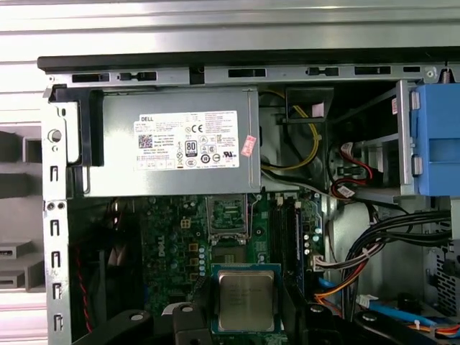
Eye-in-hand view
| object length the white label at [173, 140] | 0.076 metres. |
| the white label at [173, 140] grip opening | 0.042 metres. |
